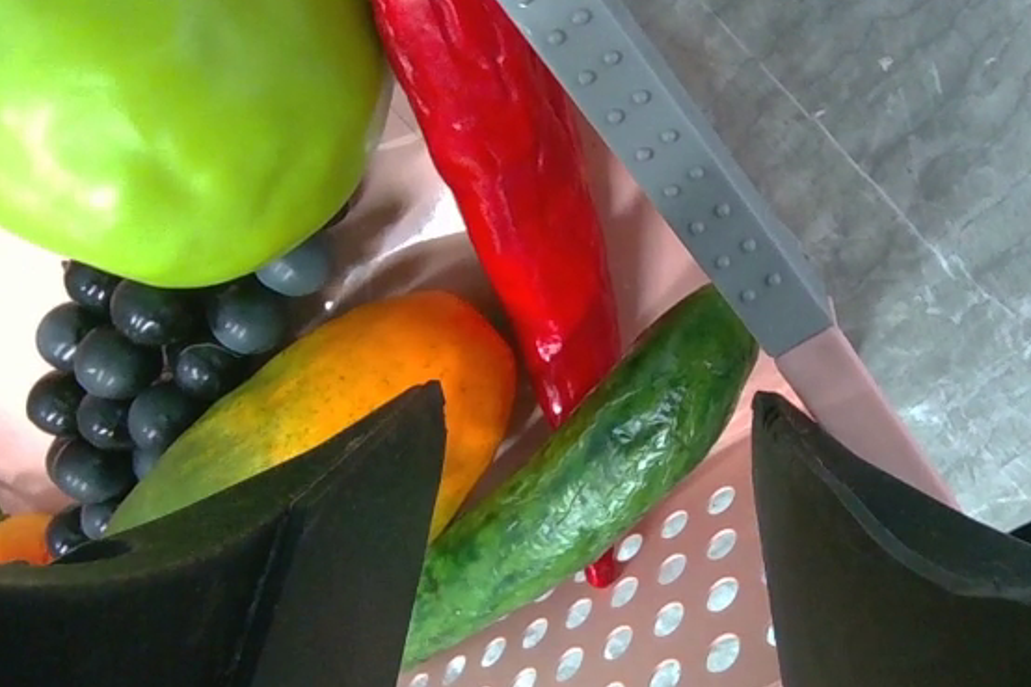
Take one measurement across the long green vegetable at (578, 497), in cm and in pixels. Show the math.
True size ≈ 2.9 cm
Edge pixels: (535, 452), (619, 539)
Apparent size = √((619 − 535)² + (539 − 452)²) = 121 px
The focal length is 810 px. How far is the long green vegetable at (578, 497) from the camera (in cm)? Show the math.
Distance = focal length × true size / apparent size = 810 × 2.9 / 121 = 19.4 cm
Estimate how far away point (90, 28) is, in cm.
11.8
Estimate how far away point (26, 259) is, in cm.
22.9
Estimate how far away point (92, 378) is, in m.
0.190
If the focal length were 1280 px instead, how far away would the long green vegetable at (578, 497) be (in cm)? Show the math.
Distance = focal length × true size / apparent size = 1280 × 2.9 / 121 = 30.7 cm
